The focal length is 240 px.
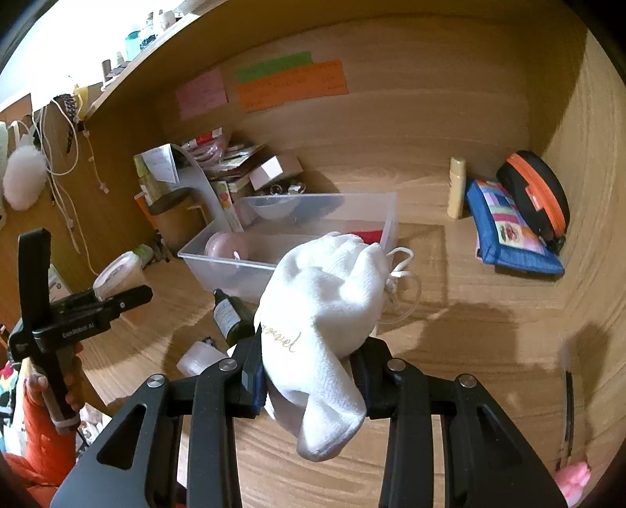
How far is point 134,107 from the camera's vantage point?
0.378m

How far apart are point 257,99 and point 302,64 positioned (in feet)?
0.372

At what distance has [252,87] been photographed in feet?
1.196

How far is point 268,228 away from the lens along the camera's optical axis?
0.435 m

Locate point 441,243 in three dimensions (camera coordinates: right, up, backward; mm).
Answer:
(192, 24, -314)

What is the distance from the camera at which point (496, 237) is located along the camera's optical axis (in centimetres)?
21.5

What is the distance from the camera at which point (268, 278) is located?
24.2 cm

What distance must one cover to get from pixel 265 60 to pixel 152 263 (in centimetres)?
46.8

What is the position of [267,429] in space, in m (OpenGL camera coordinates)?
(-0.037, -0.147, -0.171)

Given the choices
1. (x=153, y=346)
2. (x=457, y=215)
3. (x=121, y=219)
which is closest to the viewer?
(x=153, y=346)

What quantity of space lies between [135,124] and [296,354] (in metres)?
0.631

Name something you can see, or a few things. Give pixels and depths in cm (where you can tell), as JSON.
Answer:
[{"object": "wooden side wall", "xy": [595, 176]}, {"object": "wooden back wall", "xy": [411, 129], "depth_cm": 33.0}, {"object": "desk", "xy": [489, 352], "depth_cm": 17.5}]

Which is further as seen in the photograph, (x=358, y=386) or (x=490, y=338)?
(x=490, y=338)

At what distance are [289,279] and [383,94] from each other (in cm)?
36.7

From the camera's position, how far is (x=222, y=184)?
0.403 m

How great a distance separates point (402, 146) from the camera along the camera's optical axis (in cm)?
35.5

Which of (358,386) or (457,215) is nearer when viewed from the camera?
(358,386)

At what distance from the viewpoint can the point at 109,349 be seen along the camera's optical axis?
0.879 ft
